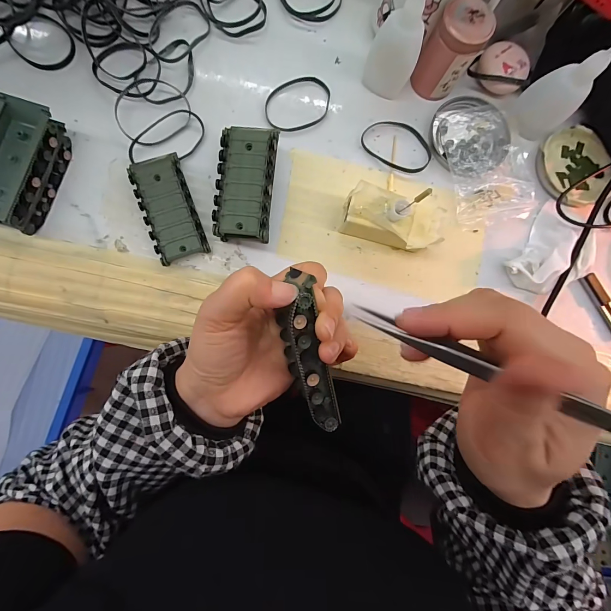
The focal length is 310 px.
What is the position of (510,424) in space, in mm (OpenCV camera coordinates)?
(79, 45, 123)

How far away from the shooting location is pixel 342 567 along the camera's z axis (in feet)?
1.249

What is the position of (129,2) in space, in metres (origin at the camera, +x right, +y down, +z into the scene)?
(-0.171, -0.294, 0.288)

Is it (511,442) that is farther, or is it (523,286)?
(523,286)

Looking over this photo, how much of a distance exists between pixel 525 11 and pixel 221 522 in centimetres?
63.5

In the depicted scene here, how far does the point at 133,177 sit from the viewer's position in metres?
0.261

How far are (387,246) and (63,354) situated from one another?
22.86 inches

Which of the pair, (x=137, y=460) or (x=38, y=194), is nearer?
(x=137, y=460)

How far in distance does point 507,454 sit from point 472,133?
29.9 centimetres

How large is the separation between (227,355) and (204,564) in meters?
0.333

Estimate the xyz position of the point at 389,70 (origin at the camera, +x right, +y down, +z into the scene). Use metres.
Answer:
(0.077, -0.216, 0.279)

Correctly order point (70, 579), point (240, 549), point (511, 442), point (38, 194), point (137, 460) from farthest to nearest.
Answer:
point (240, 549) > point (70, 579) > point (38, 194) > point (137, 460) > point (511, 442)

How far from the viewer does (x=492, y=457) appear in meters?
0.140

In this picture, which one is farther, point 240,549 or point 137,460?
point 240,549

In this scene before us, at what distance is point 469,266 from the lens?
299 mm

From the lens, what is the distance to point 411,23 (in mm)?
243

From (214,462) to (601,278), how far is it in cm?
39.2

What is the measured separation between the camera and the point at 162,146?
281 millimetres

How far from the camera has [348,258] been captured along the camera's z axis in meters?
0.292

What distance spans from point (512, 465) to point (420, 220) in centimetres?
19.0

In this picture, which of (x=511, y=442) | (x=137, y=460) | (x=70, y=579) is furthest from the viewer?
(x=70, y=579)

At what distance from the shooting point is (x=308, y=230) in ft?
0.948

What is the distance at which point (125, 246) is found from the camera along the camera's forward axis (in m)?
0.273
